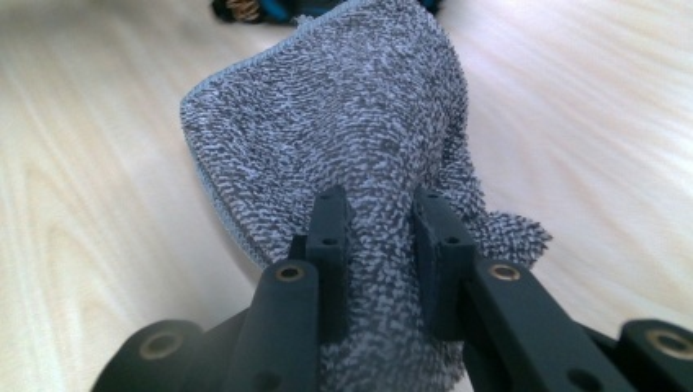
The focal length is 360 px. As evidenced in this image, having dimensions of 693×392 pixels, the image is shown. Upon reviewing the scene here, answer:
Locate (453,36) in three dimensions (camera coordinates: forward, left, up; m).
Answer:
(0.194, -0.059, 0.087)

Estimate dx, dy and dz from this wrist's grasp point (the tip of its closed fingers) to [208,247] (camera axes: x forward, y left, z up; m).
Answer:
(0.037, 0.067, -0.015)

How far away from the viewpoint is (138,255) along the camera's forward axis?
0.150m

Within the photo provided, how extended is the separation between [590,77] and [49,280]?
0.867ft

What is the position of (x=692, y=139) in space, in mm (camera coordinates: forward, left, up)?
(155, -151, 24)

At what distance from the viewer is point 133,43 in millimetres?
213

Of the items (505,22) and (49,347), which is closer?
(49,347)

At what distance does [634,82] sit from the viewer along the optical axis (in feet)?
0.560

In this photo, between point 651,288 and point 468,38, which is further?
point 468,38

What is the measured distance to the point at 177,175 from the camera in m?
0.167

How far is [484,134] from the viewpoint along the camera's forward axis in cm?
16.3

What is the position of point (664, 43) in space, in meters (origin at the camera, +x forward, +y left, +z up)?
(0.181, -0.163, 0.078)

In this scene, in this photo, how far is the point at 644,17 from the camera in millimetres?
190

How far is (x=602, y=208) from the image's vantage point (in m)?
0.143

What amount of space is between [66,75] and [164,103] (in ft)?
0.234

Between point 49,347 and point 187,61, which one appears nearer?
point 49,347

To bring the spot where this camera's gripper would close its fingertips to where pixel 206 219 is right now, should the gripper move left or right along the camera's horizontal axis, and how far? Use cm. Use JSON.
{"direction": "left", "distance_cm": 7.0}

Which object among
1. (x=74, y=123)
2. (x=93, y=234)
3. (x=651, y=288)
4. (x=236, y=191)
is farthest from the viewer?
(x=74, y=123)

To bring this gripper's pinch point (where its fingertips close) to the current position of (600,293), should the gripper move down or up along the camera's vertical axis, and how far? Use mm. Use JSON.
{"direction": "down", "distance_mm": 29}

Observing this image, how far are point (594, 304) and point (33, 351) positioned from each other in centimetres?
21.1

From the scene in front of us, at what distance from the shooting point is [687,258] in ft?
0.433

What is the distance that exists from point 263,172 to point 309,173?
13 millimetres

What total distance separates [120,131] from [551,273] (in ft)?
0.687

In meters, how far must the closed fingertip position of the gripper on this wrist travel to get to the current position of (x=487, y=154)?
0.076

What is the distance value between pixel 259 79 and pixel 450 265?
94 millimetres

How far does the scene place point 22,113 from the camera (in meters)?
0.194

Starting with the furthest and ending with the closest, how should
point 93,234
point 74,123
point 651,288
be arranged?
point 74,123 > point 93,234 > point 651,288
